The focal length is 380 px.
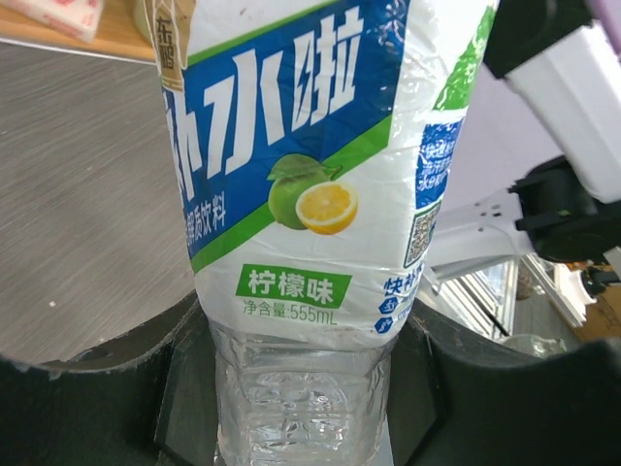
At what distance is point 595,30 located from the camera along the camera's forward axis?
0.22 m

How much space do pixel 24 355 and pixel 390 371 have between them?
40.1 centimetres

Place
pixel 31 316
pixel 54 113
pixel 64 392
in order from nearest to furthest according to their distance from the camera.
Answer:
pixel 64 392 → pixel 31 316 → pixel 54 113

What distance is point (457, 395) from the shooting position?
6.4 cm

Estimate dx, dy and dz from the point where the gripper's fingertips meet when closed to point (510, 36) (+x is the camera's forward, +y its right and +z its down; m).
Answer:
(0.075, 0.122, -0.136)

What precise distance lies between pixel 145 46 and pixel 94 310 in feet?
1.34

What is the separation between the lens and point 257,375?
0.10 meters

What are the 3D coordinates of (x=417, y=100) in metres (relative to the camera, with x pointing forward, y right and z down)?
(0.062, 0.017, -0.022)

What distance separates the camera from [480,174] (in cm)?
72.3

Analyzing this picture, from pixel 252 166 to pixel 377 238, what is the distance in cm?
2.7

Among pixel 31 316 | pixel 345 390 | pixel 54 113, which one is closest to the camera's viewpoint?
pixel 345 390

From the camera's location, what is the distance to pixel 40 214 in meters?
0.42

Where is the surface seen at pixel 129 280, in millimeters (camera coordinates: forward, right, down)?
(452, -217, 54)

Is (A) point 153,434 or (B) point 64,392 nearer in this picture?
(B) point 64,392

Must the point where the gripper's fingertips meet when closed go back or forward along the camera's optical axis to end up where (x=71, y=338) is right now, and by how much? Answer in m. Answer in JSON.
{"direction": "forward", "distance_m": 0.245}

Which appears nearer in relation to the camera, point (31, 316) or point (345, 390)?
point (345, 390)

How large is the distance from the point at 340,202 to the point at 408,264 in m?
0.02

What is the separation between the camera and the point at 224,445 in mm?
115

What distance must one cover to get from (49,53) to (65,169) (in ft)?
0.56

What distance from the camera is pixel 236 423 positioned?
0.11 meters

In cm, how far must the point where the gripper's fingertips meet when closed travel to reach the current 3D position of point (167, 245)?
39.5

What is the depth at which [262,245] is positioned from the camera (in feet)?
0.25

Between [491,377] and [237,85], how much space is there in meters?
0.06

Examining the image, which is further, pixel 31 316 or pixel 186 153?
pixel 31 316

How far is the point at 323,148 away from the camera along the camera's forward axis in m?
0.07

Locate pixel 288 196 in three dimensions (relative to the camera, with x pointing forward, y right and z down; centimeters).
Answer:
(7.1, -0.4, -0.7)

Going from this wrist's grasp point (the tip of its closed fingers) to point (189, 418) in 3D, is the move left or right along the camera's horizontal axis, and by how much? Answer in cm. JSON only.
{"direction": "left", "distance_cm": 2.6}
